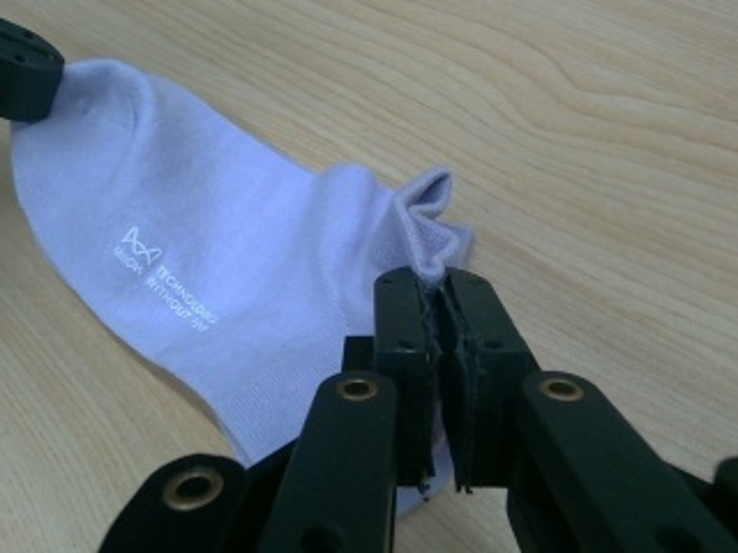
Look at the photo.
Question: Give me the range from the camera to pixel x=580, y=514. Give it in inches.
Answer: 2.0 in or so.

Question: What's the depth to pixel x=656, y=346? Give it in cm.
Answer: It's roughly 13.6 cm from the lens.

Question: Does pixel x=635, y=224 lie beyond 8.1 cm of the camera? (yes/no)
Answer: Yes.

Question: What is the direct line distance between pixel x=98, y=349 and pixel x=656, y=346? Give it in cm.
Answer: Just about 16.8 cm.

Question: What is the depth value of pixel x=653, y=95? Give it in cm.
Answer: Depth: 17.8 cm.

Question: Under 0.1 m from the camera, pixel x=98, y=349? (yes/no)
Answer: No.

